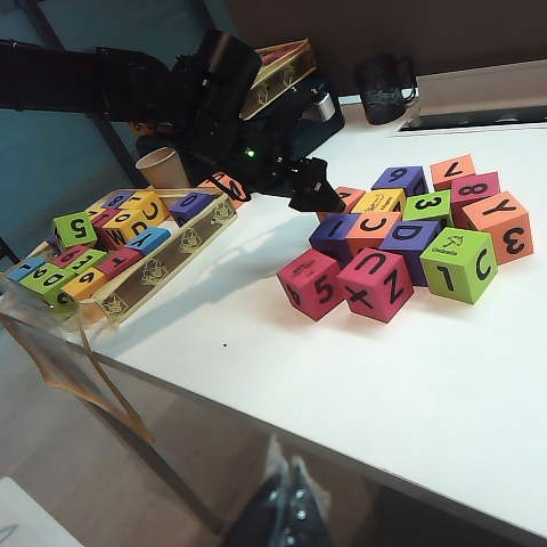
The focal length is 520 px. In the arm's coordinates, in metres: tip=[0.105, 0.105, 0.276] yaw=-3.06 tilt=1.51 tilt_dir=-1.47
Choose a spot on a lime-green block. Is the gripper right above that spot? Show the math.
Lime-green block: at (459, 261)
Spot straight below the gripper: below the picture
Error right in the picture ≈ 0.052 m
Error up in the picture ≈ 0.345 m
Picture right, in the arm's axes = (cos(yaw), sin(yaw)) = (cos(-3.06), sin(-3.06)) = (-0.997, -0.082)
Picture up, in the arm's axes = (-sin(yaw), cos(yaw)) = (0.082, -0.997)
Move = error right × picture right + error up × picture up = 0.052 × (-0.997, -0.082) + 0.345 × (0.082, -0.997) = (-0.024, -0.348) m
Target = tip + move = (0.105, 0.105) + (-0.024, -0.348) = (0.081, -0.243) m
Length of the move = √((-0.024)² + (-0.348)²) = 0.349 m
Lined up (within 0.02 m)? 0.349 ≥ 0.02, so no
